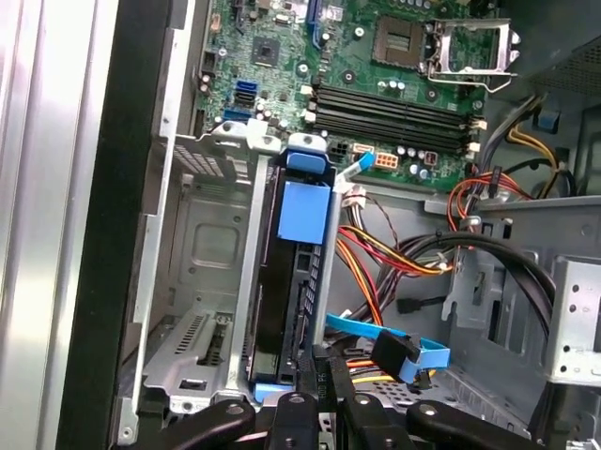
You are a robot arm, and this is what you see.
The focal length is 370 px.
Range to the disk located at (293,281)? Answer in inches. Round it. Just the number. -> 7
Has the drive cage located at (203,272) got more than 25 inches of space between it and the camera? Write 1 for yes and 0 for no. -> 0
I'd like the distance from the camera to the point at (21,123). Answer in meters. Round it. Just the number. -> 0.13
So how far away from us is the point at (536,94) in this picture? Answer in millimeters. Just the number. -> 318
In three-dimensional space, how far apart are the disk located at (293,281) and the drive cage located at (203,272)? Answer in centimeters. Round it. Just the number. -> 16
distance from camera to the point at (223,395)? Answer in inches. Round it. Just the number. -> 6
